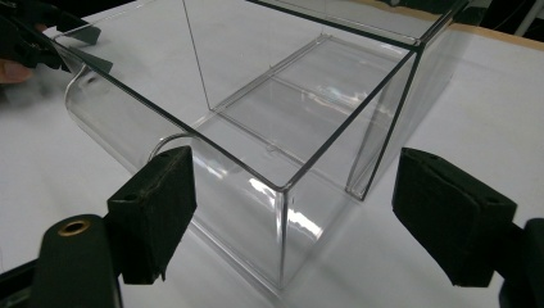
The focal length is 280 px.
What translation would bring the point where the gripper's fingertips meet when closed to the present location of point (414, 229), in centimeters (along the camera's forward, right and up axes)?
(-2.5, 3.6, -1.7)

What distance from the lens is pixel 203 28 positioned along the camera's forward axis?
195mm

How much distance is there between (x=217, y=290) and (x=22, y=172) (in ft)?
0.608

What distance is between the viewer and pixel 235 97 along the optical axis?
245 millimetres

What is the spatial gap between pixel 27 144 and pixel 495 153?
1.262 ft

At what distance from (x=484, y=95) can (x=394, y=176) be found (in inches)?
5.84

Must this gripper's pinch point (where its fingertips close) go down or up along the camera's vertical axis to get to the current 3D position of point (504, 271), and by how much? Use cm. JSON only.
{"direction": "down", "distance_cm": 2.1}

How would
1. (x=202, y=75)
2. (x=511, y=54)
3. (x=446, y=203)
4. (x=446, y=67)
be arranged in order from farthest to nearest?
(x=511, y=54), (x=202, y=75), (x=446, y=67), (x=446, y=203)

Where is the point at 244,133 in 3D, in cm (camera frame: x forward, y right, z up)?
(23.7, -2.3, 1.7)

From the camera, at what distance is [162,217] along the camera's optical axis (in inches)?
2.83

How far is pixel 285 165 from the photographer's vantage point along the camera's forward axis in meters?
0.213

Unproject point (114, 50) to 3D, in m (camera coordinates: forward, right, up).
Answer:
(0.189, -0.107, 0.070)

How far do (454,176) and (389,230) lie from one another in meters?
0.111

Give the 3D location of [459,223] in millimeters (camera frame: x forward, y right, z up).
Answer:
(71, 48, -18)

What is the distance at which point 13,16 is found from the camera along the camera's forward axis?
0.257m

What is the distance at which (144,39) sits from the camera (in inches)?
7.67

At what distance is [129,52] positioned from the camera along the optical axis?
7.77 inches

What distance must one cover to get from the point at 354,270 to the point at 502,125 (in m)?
0.192

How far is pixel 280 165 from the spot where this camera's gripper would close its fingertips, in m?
0.101

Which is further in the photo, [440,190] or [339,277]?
[339,277]

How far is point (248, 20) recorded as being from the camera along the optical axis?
175mm

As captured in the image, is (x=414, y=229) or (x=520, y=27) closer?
(x=414, y=229)

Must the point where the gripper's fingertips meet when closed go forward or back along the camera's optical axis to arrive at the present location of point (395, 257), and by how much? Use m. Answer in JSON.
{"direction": "forward", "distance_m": 0.053}

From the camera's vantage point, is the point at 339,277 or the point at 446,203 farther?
the point at 339,277

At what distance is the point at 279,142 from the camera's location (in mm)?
228

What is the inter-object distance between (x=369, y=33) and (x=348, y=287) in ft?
0.429

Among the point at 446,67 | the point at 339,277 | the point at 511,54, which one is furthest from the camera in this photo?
the point at 511,54
